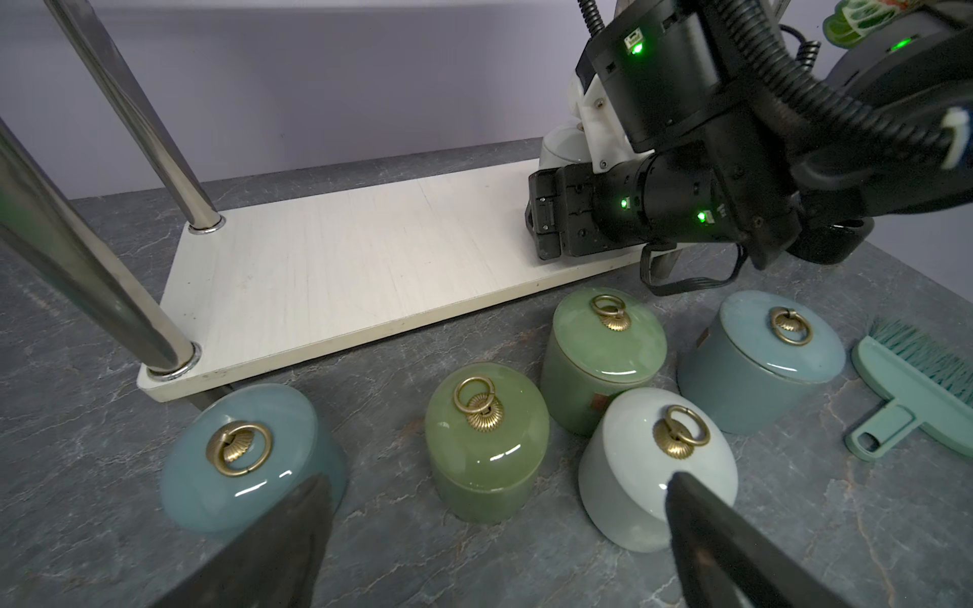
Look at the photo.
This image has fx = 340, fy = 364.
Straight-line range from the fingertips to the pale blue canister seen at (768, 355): 23.4 cm.
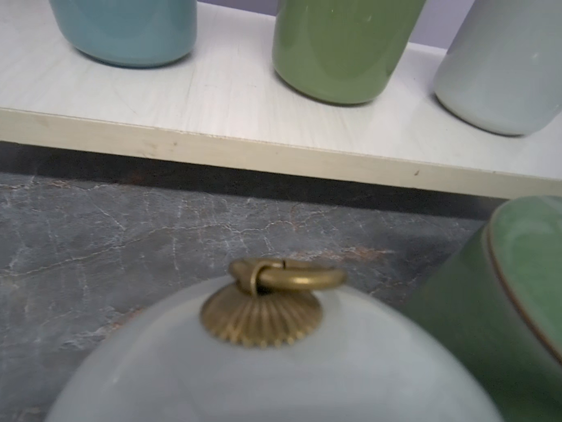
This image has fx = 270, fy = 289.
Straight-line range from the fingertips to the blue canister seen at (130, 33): 16.5 cm.
